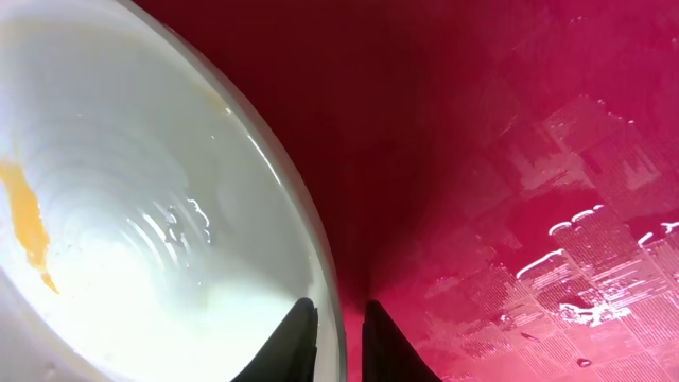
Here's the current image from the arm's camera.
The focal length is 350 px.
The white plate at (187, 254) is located 51 mm from the end effector's fingertips.
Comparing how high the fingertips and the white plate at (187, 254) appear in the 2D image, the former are lower.
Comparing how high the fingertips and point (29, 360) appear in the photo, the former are higher.
